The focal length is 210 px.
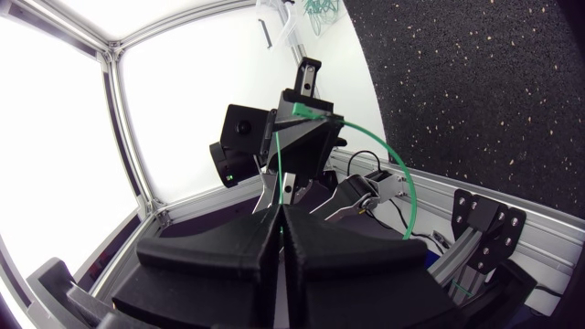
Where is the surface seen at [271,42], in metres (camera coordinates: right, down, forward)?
(-0.043, -0.398, 0.665)

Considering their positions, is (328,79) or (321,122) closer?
(321,122)

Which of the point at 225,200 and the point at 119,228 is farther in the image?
the point at 225,200

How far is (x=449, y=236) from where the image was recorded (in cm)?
33.6

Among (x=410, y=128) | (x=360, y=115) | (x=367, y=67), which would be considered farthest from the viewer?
(x=360, y=115)

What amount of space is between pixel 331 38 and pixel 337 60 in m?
0.072

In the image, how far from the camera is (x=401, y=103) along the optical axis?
0.383 metres

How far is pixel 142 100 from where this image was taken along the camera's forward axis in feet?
2.155

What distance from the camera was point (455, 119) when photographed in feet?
0.856

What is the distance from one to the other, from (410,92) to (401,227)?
399 mm

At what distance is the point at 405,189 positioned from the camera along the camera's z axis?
423 millimetres

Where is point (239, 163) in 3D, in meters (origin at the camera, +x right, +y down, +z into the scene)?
(-0.055, 0.011, 0.257)

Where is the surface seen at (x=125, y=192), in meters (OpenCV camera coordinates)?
(-0.582, 0.141, 0.594)

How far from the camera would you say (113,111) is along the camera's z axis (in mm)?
600

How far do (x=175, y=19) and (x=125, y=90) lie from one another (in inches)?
13.67

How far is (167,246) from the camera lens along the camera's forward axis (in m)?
0.038

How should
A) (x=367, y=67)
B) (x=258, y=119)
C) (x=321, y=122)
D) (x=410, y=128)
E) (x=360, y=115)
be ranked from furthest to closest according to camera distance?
(x=360, y=115)
(x=367, y=67)
(x=410, y=128)
(x=258, y=119)
(x=321, y=122)

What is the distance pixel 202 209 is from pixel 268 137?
2.166ft

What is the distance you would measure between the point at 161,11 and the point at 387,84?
79.7cm

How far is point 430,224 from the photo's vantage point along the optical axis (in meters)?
0.402

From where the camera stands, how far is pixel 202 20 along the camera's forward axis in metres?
0.669

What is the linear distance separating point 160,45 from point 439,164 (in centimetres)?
97.5

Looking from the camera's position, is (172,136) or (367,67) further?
(172,136)
